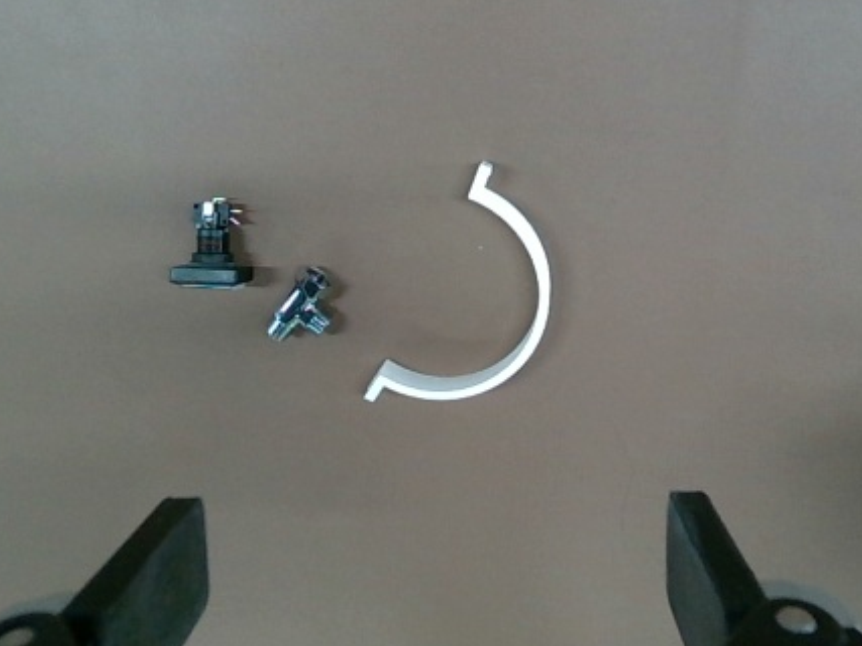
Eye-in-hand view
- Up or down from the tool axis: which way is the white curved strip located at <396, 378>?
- Down.
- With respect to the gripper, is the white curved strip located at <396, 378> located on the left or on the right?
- Left.
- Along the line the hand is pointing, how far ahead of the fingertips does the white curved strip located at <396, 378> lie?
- 15.9 in.
